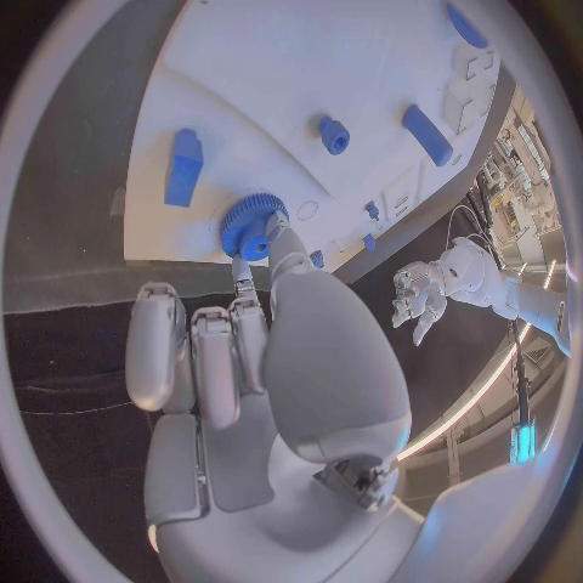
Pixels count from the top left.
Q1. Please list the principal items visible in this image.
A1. Robotic hands, blue gear, blue parts, white board

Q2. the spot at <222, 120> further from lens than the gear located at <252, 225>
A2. Nope

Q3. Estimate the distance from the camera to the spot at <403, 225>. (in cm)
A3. Approximately 33.4 cm

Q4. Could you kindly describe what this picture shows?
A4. A grey robotic hand touches a blue gear on a white board holding other blue parts, while a second robotic hand is visible to the right.

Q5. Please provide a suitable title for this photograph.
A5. Robotic Hand Handling a Blue Gear

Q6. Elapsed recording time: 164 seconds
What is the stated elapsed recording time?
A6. The stated elapsed recording time is 164 seconds.

